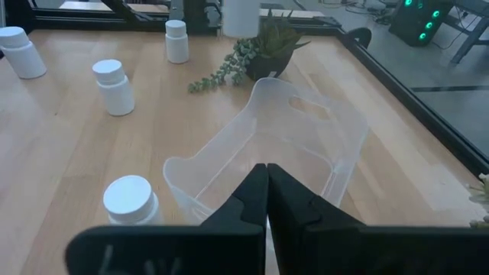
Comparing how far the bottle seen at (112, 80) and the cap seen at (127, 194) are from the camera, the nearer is the cap.
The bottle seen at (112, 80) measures 3.8 cm across.
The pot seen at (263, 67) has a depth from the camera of 42.1 cm.
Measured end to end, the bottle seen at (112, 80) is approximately 7.8 cm.
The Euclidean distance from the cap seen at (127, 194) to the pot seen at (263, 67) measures 30.5 cm.
